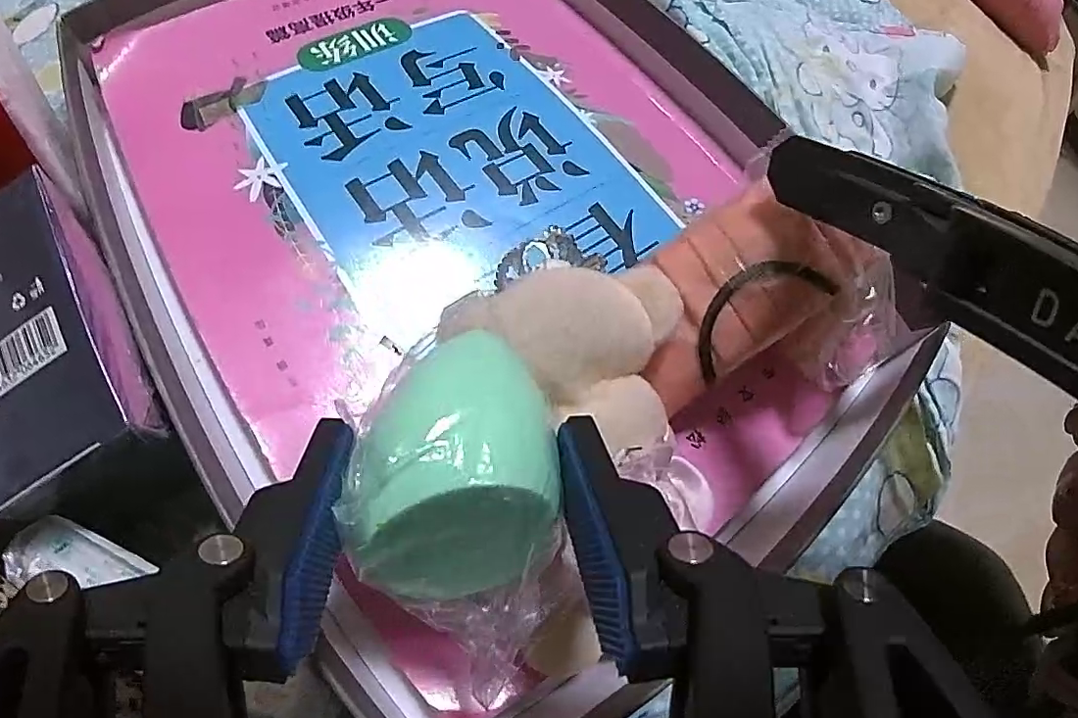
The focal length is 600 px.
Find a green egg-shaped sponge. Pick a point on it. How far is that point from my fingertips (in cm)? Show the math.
Where the fingertips would meet: at (459, 435), depth ≈ 13.1 cm
Green egg-shaped sponge: at (453, 481), depth ≈ 9.4 cm
Ahead = object depth - fingertip depth = 9.4 - 13.1 = -3.7 cm
Right of the fingertips ≈ -0.1 cm
Down from the fingertips ≈ -0.2 cm
Distance = √(ahead² + right² + down²) = √((-3.7)² + (-0.1)² + (-0.2)²) = 3.7 cm
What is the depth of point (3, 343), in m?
0.102
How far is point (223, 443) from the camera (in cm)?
14.9
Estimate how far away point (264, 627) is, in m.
0.064
